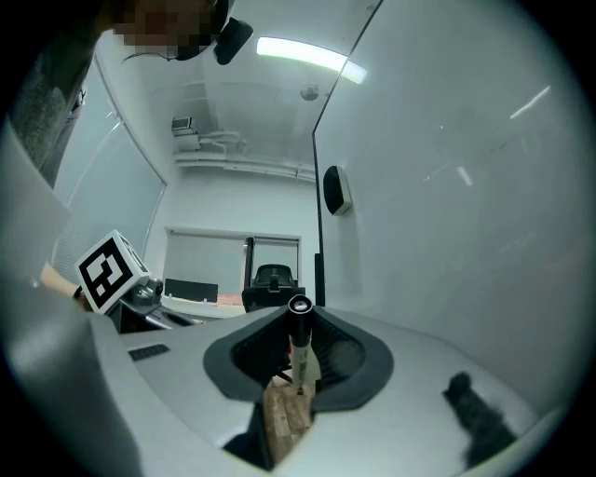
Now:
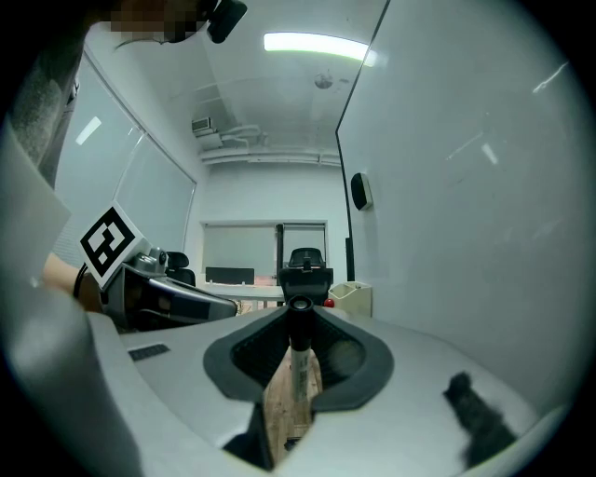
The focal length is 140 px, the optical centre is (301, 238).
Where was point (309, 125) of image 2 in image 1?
[291, 138]
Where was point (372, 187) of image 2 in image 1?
[352, 185]
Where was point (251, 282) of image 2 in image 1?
[214, 300]
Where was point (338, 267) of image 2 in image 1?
[308, 287]
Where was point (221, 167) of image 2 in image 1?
[195, 170]
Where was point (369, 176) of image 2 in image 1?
[347, 171]
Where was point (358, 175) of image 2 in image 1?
[334, 168]
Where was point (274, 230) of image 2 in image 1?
[243, 243]
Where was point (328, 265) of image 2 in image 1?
[300, 284]
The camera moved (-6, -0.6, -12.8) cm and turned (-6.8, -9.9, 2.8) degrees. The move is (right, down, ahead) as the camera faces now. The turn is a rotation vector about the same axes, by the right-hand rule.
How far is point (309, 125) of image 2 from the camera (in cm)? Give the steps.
In image 1: (291, 138)
Lens distortion: too large to triangulate
Depth ≈ 211.4 cm
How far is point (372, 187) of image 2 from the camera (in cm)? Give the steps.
In image 1: (352, 185)
Lens distortion: too large to triangulate
Depth ≈ 36.4 cm
